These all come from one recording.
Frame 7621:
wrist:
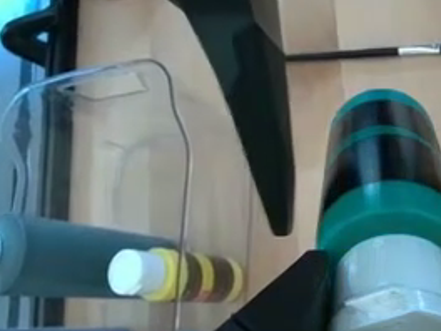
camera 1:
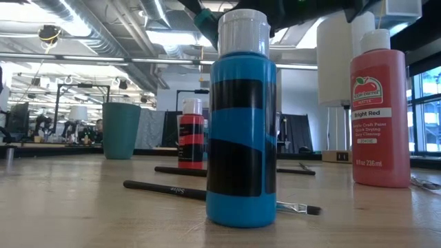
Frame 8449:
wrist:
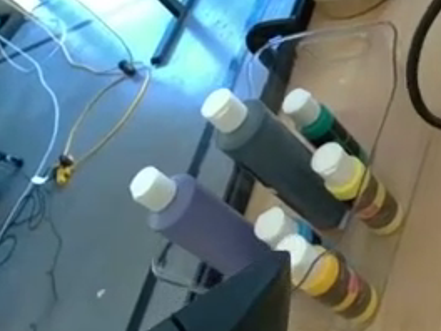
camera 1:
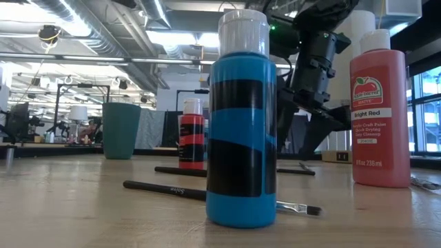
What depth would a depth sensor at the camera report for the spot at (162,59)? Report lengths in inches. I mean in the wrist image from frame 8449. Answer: The camera is 118.8 in from the spot at (162,59).
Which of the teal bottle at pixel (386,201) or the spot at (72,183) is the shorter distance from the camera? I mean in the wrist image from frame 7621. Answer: The teal bottle at pixel (386,201) sits closer.
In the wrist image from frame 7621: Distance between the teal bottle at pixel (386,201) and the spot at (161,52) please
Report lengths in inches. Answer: Around 17.5 in, point to point.
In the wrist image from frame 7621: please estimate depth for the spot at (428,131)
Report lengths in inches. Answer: Roughly 5.4 in.
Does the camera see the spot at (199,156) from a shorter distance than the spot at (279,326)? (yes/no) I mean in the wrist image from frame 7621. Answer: No
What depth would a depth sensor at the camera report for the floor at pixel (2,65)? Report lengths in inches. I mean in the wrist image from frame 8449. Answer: The depth is 189.0 in.
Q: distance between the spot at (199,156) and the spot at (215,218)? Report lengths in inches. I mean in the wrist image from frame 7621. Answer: Around 2.2 in.
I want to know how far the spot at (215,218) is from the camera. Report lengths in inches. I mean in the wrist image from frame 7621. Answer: That's 17.4 in.
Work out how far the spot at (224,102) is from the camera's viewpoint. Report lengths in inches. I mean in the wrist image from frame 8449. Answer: Close to 16.0 in.
